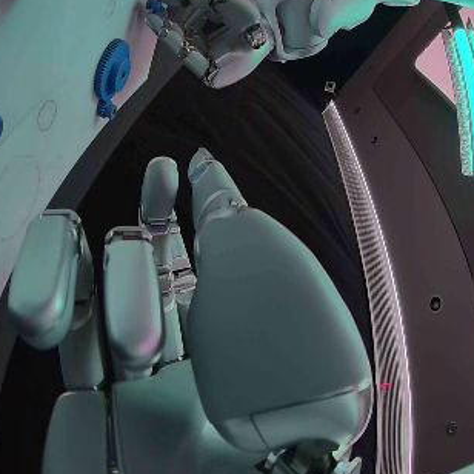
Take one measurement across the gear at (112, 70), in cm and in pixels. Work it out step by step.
Real size ≈ 7.6 cm
Edges: (97, 112), (124, 42)
Size in pixels = √((124 − 97)² + (112 − 42)²) = 75 px
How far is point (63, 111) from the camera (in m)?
0.15
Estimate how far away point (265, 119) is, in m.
1.38
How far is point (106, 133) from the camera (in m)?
0.30
